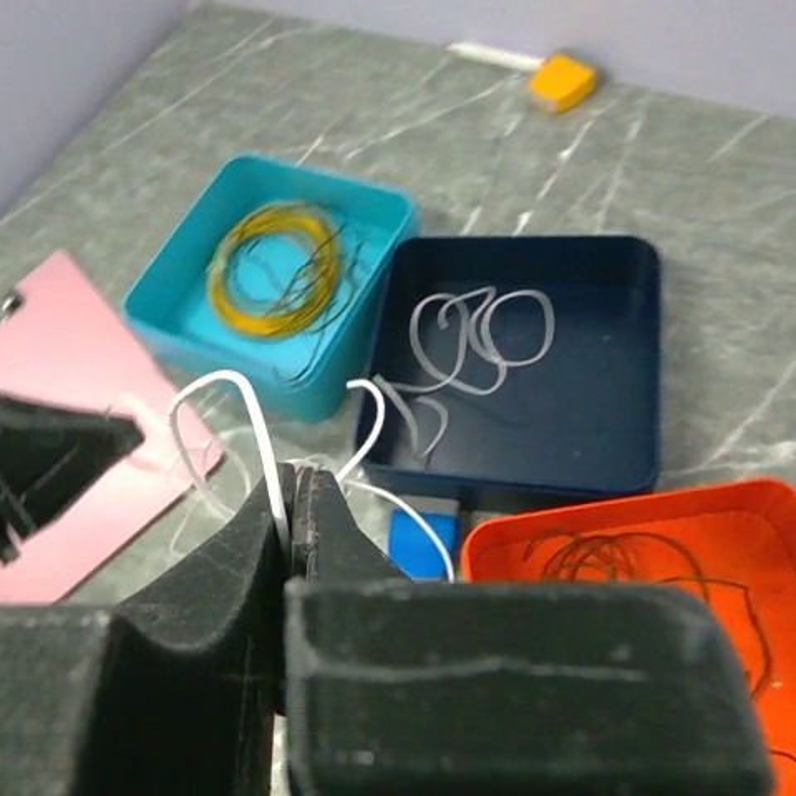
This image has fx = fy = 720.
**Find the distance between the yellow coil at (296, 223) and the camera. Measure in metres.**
about 0.622 m

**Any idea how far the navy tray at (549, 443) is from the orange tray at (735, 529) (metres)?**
about 0.120 m

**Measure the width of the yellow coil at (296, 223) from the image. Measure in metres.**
about 0.118 m

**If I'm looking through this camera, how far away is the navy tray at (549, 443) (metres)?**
about 0.484 m

